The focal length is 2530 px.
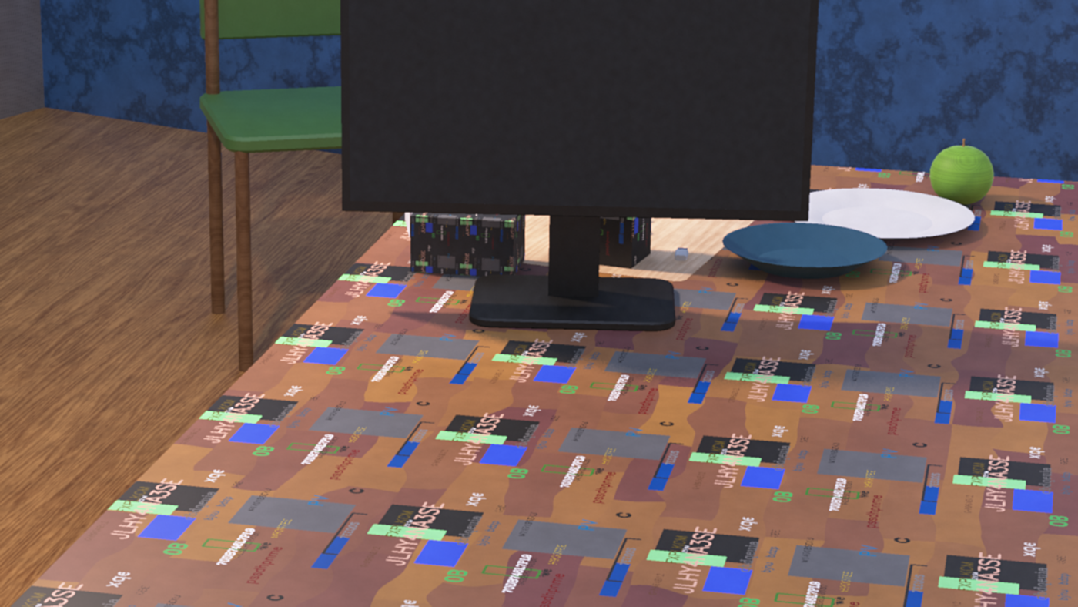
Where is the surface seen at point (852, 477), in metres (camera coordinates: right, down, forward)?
(0.280, 0.156, 2.269)

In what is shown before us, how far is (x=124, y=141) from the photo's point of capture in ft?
21.76

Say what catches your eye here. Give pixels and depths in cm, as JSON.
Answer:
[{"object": "plate", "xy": [888, 212], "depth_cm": 313.4}]

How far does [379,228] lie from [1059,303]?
3.21 m

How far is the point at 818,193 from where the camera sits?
318.0 centimetres

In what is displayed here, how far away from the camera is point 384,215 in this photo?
5962mm

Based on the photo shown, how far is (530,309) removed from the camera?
2.71 meters

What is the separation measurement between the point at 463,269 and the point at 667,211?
27.3 cm

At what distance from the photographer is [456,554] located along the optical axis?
6.844 ft

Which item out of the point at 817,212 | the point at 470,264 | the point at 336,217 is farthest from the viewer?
the point at 336,217

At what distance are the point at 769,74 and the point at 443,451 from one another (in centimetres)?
61.1

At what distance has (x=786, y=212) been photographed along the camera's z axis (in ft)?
8.89

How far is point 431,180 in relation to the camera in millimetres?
2712

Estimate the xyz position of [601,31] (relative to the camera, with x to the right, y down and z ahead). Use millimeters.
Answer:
(66, -286, 2659)

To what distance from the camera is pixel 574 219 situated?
8.956 feet

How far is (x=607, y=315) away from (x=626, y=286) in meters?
0.11

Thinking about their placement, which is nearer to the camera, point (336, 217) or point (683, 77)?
point (683, 77)

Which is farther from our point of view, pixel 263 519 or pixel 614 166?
pixel 614 166
